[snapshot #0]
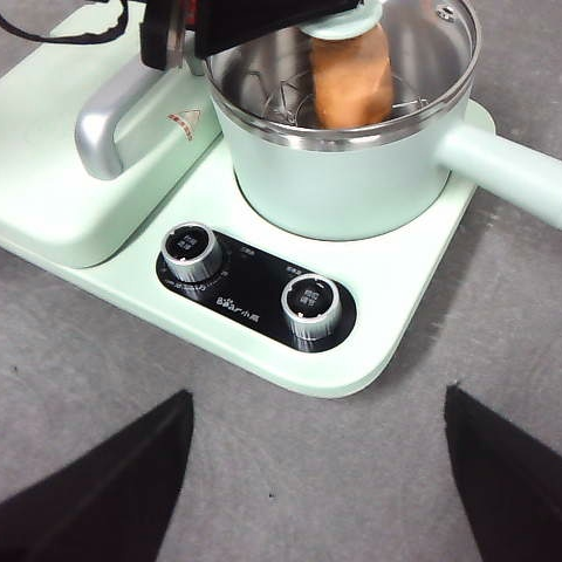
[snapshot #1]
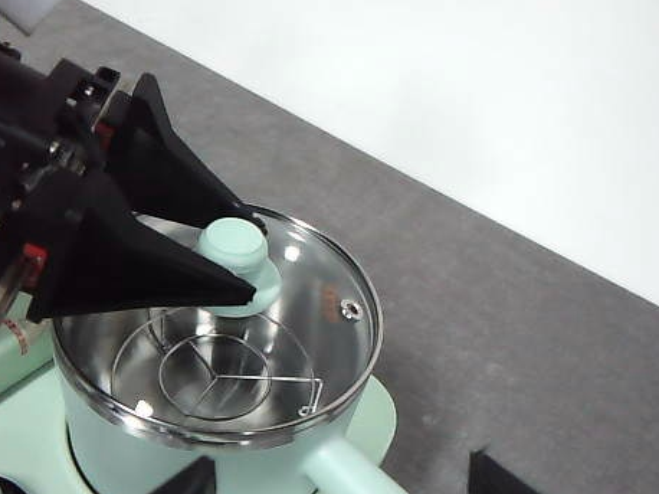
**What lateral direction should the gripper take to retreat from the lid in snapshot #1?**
right

